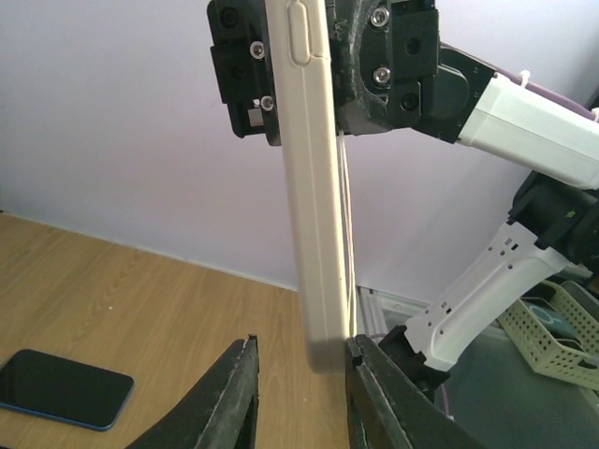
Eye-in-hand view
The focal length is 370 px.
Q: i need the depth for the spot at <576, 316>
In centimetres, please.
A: 86.3cm
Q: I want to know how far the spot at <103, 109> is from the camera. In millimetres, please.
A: 630mm
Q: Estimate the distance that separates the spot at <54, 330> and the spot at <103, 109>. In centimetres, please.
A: 37.0cm
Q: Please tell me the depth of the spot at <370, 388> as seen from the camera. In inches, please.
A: 2.6in
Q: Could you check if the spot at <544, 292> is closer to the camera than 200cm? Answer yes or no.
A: yes
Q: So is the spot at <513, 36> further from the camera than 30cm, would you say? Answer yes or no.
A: yes
